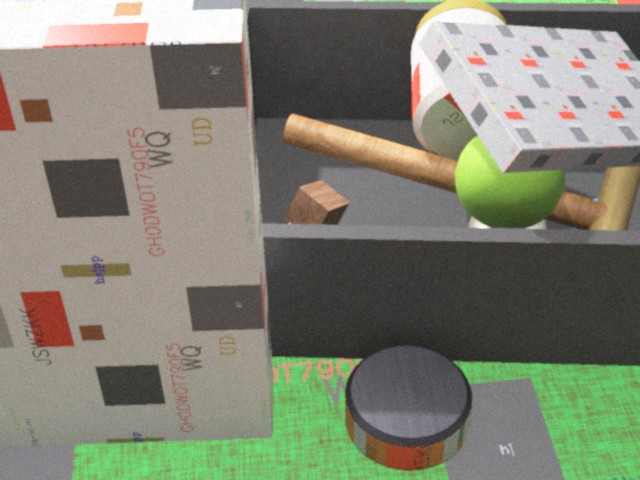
**Question:** How far from the camera would you say the block seen at (316, 205) is? Use m. Round it. Answer in JSON.
**Answer:** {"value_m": 0.74}

**Question:** how far between the can seen at (407, 407) and the box seen at (542, 93)
Use m. Round it. Answer in JSON.
**Answer:** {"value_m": 0.23}

**Question:** depth of the box seen at (542, 93)
Use m. Round it. Answer in JSON.
**Answer:** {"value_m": 0.71}

**Question:** Which is farther from the spot the photo was taken from, the surface at (588, 219) or the surface at (300, 111)? Answer in JSON.
**Answer:** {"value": "surface at (300, 111)"}

**Question:** Which of the surface at (127, 200) and the surface at (624, 185) is at the greater distance from the camera? Answer in JSON.
**Answer:** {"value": "surface at (624, 185)"}

**Question:** Please identify which of the surface at (426, 179) and the surface at (16, 331) is nearest the camera. Answer in JSON.
**Answer:** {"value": "surface at (16, 331)"}

**Question:** Distance of the can seen at (407, 407) from the lens? Use m. Round it. Answer in JSON.
**Answer:** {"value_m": 0.68}

